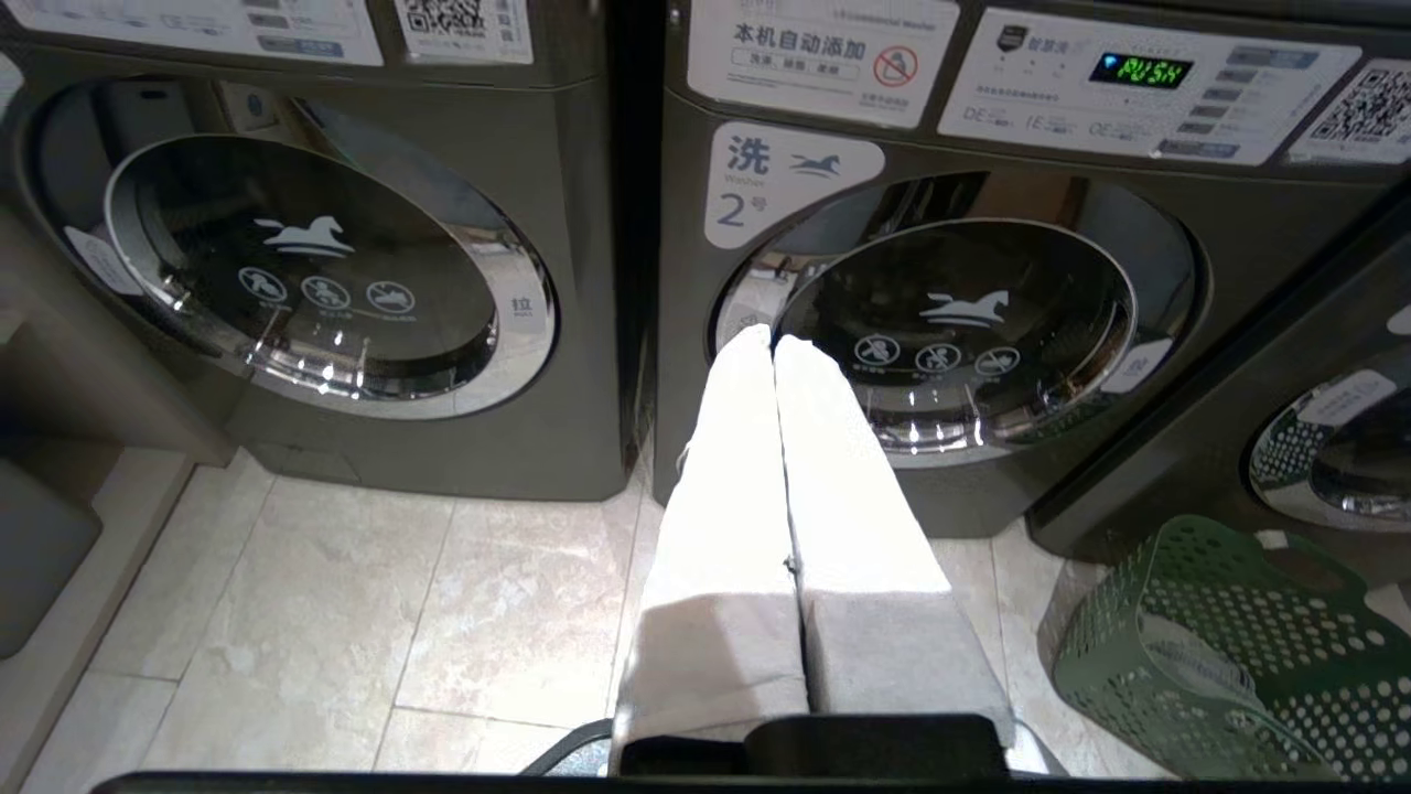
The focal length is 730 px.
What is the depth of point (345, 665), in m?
1.172
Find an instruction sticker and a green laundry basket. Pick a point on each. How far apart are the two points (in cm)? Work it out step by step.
Instruction sticker: at (835, 58), depth ~ 55.1 cm
Green laundry basket: at (1231, 663), depth ~ 121.7 cm
Difference across the image ~ 105.8 cm
Depth difference = 121.7 - 55.1 = 66.6 cm
Distance = sqrt(difference across the image**2 + depth difference**2) = sqrt(105.8**2 + 66.6**2) = 125.0 cm
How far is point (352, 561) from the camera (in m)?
1.241
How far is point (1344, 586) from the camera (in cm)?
106.5
